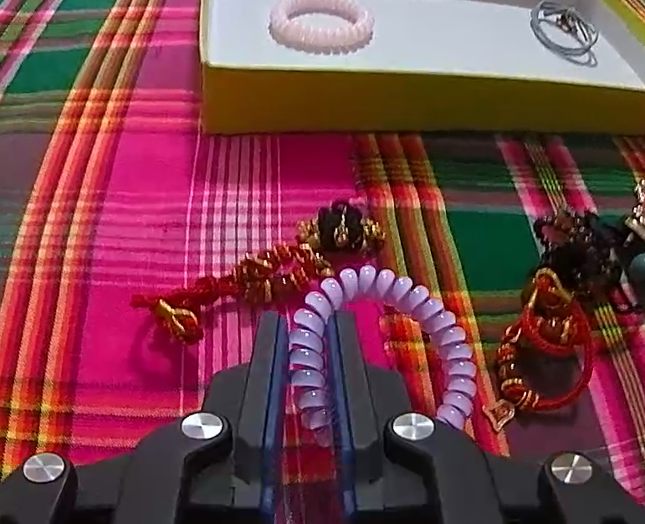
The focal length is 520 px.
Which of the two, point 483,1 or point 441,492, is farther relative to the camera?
point 483,1

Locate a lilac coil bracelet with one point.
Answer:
(401,298)

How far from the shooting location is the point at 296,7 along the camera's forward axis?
25.7 centimetres

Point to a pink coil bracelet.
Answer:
[321, 19]

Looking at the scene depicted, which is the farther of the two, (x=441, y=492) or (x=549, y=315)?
(x=549, y=315)

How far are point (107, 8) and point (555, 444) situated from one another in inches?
11.91

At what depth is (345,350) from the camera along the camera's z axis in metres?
0.11

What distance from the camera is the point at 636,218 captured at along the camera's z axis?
0.21 meters

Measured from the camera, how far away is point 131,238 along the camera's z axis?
0.17 m

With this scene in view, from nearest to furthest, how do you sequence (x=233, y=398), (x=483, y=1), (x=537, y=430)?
1. (x=233, y=398)
2. (x=537, y=430)
3. (x=483, y=1)

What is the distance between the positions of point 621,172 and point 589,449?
0.14 metres

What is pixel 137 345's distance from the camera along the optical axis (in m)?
0.15

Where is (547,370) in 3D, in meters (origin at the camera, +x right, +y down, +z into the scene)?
(0.076, 0.038, 0.161)

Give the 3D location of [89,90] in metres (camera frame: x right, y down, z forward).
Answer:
(-0.108, -0.076, 0.209)

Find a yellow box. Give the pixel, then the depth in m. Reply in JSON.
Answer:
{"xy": [442, 105], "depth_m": 0.204}

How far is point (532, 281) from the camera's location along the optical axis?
6.57 inches

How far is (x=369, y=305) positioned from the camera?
6.62 inches

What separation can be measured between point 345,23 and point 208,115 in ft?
0.38

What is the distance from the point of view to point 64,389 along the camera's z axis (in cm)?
13.7
